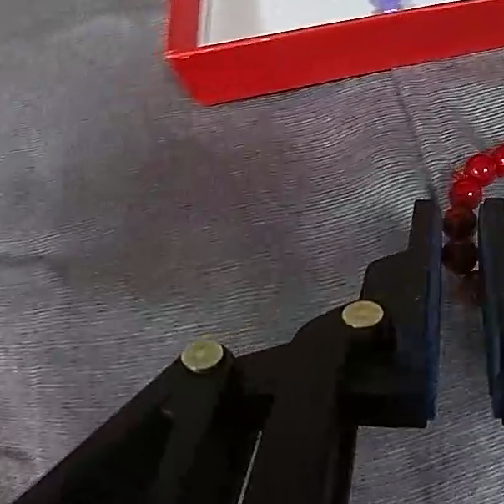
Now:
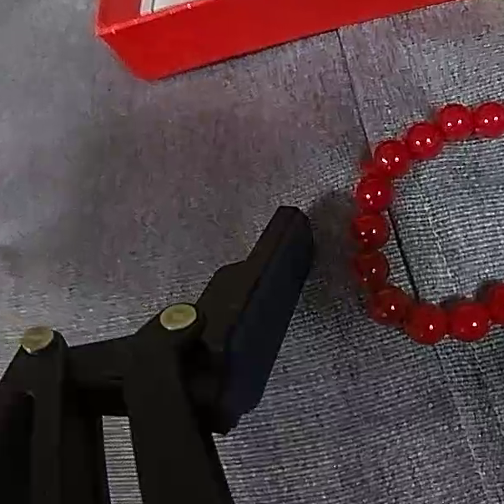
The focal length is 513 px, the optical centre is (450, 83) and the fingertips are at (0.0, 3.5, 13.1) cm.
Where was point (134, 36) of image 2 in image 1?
[199, 63]
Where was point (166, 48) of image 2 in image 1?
[228, 77]
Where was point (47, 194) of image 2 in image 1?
[98, 207]
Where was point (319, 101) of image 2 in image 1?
[379, 133]
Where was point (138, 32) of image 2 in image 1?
[203, 60]
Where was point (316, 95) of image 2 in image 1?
[376, 128]
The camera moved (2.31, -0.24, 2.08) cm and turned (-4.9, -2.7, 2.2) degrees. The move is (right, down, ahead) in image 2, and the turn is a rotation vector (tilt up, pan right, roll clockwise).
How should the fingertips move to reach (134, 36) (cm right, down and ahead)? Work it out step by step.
Match in image 1: (199, 63)
Lens distortion: too large to triangulate
Depth by eye ≈ 13.5 cm
Right of the camera ≈ -9.6 cm
Down from the camera ≈ -1.5 cm
Offset = (right, down, depth) - fingertips = (-9.6, -1.5, 13.5) - (0.0, 3.5, 13.1) = (-9.6, -5.0, 0.4) cm
Between the fingers? no
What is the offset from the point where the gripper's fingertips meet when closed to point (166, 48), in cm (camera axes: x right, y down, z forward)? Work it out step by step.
Match in image 1: (228, 77)
Lens distortion: too large to triangulate
Depth by eye ≈ 14.3 cm
Right of the camera ≈ -8.9 cm
Down from the camera ≈ -1.1 cm
Offset = (right, down, depth) - fingertips = (-8.9, -1.1, 14.3) - (0.0, 3.5, 13.1) = (-8.9, -4.6, 1.2) cm
Between the fingers? no
